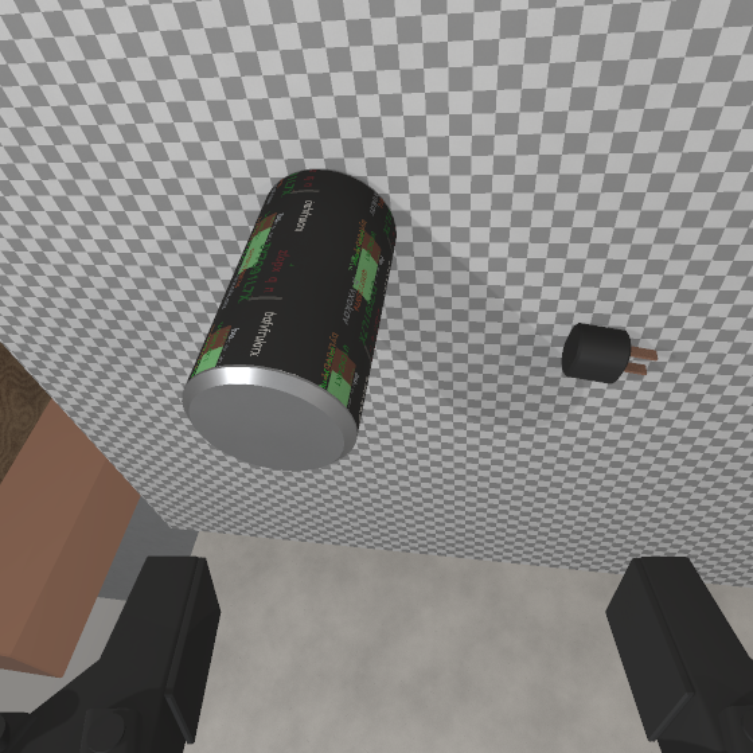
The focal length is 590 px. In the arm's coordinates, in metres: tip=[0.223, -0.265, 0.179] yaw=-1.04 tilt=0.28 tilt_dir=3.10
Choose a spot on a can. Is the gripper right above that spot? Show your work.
Can: pixel (297, 326)
Going straight down, the gripper lands at: (472, 67)
Error right in the picture ≈ -0.049 m
Error up in the picture ≈ -0.048 m
Picture right, in the arm's axes = (cos(yaw), sin(yaw)) = (cos(-1.04), sin(-1.04)) = (0.506, -0.862)
Picture up, in the arm's axes = (-sin(yaw), cos(yaw)) = (0.862, 0.506)
Move = error right * picture right + error up * picture up = -0.049 * (0.506, -0.862) + (-0.048) * (0.862, 0.506) = (-0.066, 0.018) m
Goal = tip + move = (0.223, -0.265) + (-0.066, 0.018) = (0.157, -0.247) m
Length of the move = sqrt((-0.066)^2 + 0.018^2) = 0.068 m
Lined up (within 0.02 m)? 0.068 >= 0.02, so no
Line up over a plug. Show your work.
Plug: pixel (601, 354)
Going straight down, the gripper lands at: (472, 67)
Error right in the picture ≈ 0.087 m
Error up in the picture ≈ -0.125 m
Picture right, in the arm's axes = (cos(yaw), sin(yaw)) = (cos(-1.04), sin(-1.04)) = (0.506, -0.862)
Picture up, in the arm's axes = (-sin(yaw), cos(yaw)) = (0.862, 0.506)
Move = error right * picture right + error up * picture up = 0.087 * (0.506, -0.862) + (-0.125) * (0.862, 0.506) = (-0.064, -0.138) m
Goal = tip + move = (0.223, -0.265) + (-0.064, -0.138) = (0.159, -0.403) m
Length of the move = sqrt((-0.064)^2 + (-0.138)^2) = 0.152 m
Lined up before moving (within 0.02 m)? 0.152 >= 0.02, so no
